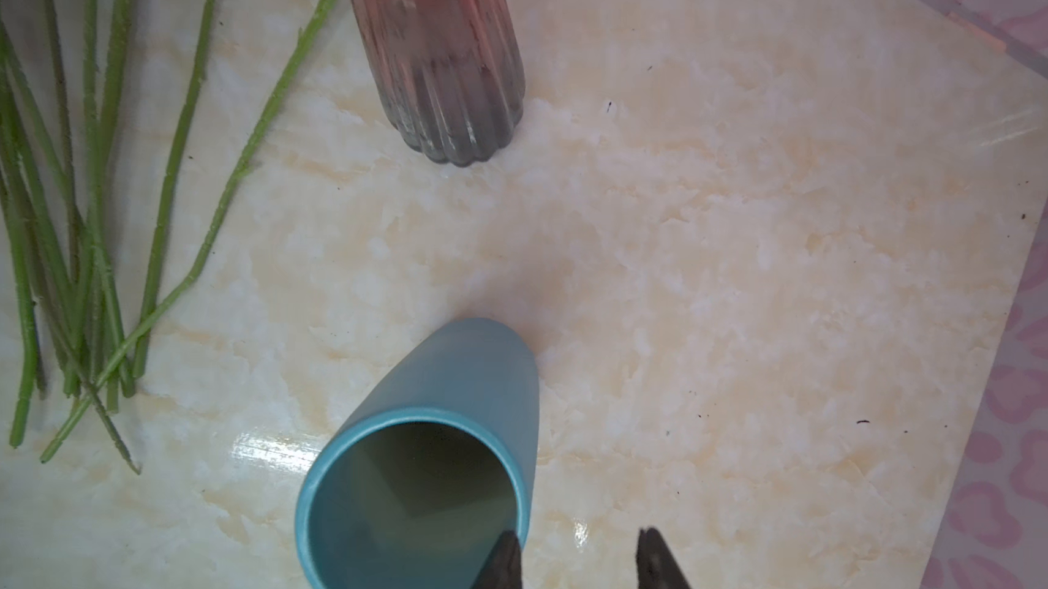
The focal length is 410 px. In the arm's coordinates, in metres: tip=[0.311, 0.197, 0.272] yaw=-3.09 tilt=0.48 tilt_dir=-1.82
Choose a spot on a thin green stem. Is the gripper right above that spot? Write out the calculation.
Thin green stem: at (224, 199)
Where the gripper would land: (527, 380)
Gap right in the picture: about -0.221 m
Gap up in the picture: about 0.132 m
Picture right, in the arm's axes = (cos(yaw), sin(yaw)) = (cos(-3.09), sin(-3.09)) = (-0.999, -0.052)
Picture up, in the arm's axes = (-sin(yaw), cos(yaw)) = (0.052, -0.999)
Move = gap right * picture right + gap up * picture up = -0.221 * (-0.999, -0.052) + 0.132 * (0.052, -0.999) = (0.228, -0.120) m
Goal = tip + move = (0.311, 0.197) + (0.228, -0.120) = (0.539, 0.077) m
Distance to move = sqrt(0.228^2 + (-0.120)^2) = 0.258 m
Lined up (within 0.02 m)? 0.258 >= 0.02, so no
